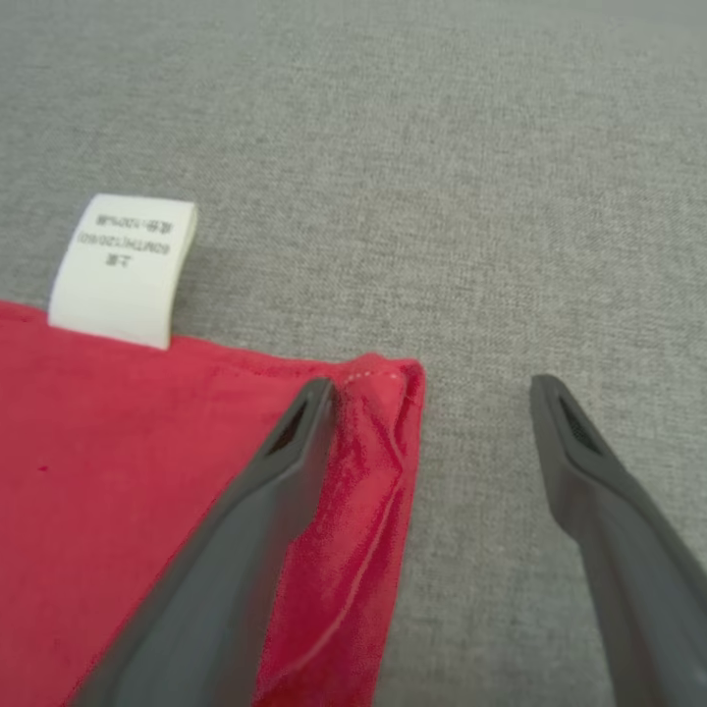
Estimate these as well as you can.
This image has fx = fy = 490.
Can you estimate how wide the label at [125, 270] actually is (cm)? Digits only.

2.5

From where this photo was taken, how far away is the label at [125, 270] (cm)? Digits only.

10.0

